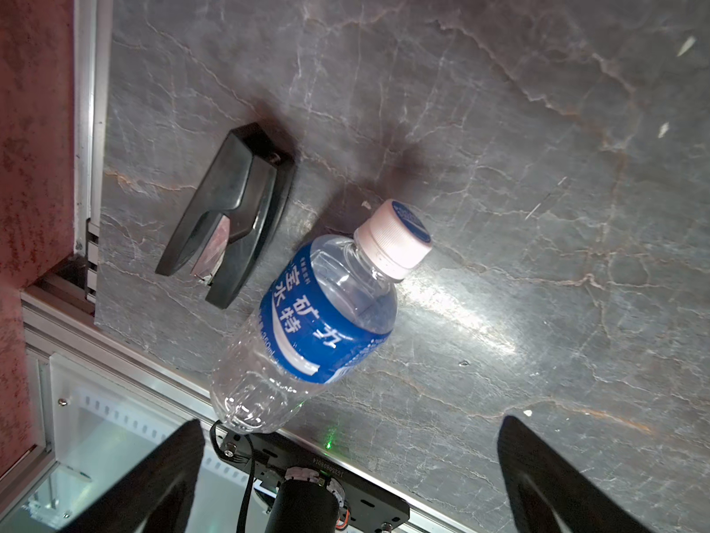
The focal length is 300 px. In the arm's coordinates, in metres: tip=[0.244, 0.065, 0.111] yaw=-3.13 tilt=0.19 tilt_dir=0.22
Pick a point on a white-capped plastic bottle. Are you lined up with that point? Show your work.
White-capped plastic bottle: at (322, 319)
Going straight down, the gripper lands at: (369, 330)
Offset right in the picture ~ -0.020 m
Offset up in the picture ~ 0.007 m
Picture right, in the arm's axes = (cos(yaw), sin(yaw)) = (cos(-3.13), sin(-3.13)) = (-1.000, -0.012)
Picture up, in the arm's axes = (-sin(yaw), cos(yaw)) = (0.012, -1.000)
Move = offset right * picture right + offset up * picture up = -0.020 * (-1.000, -0.012) + 0.007 * (0.012, -1.000) = (0.020, -0.007) m
Target = tip + move = (0.244, 0.065) + (0.020, -0.007) = (0.264, 0.058) m
Length of the move = sqrt(0.020**2 + (-0.007)**2) = 0.021 m
Lined up (within 0.02 m)? 0.021 >= 0.02, so no
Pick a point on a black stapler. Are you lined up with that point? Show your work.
Black stapler: at (234, 212)
Going straight down, the gripper lands at: (369, 330)
Offset right in the picture ~ -0.076 m
Offset up in the picture ~ 0.038 m
Picture right, in the arm's axes = (cos(yaw), sin(yaw)) = (cos(-3.13), sin(-3.13)) = (-1.000, -0.012)
Picture up, in the arm's axes = (-sin(yaw), cos(yaw)) = (0.012, -1.000)
Move = offset right * picture right + offset up * picture up = -0.076 * (-1.000, -0.012) + 0.038 * (0.012, -1.000) = (0.076, -0.037) m
Target = tip + move = (0.244, 0.065) + (0.076, -0.037) = (0.320, 0.028) m
Length of the move = sqrt(0.076**2 + (-0.037)**2) = 0.085 m
Lined up (within 0.02 m)? 0.085 >= 0.02, so no
